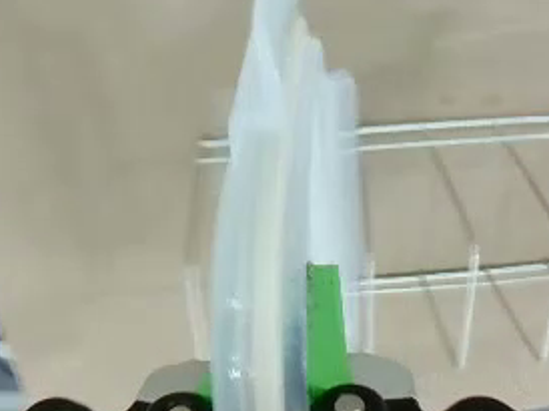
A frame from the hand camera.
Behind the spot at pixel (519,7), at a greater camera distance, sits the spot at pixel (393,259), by 0.07 m.
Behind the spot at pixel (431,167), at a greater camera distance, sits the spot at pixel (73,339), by 0.05 m.
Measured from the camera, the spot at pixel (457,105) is 0.35 m away.
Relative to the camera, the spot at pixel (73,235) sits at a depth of 0.38 m.
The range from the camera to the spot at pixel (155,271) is 0.39 m.
